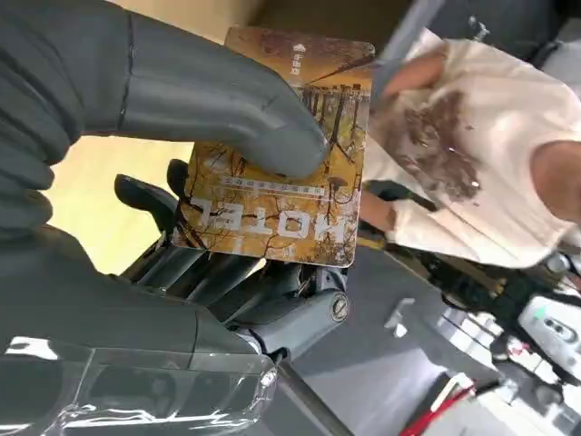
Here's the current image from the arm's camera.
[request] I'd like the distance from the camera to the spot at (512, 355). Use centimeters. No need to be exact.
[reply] 169 cm
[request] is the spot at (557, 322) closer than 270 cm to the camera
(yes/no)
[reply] yes
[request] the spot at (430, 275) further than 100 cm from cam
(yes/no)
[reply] yes
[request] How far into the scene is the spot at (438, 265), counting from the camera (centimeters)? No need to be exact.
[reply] 191 cm
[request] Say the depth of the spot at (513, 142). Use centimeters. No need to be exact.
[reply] 79 cm
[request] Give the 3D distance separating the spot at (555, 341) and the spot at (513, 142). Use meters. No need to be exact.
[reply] 1.14 m
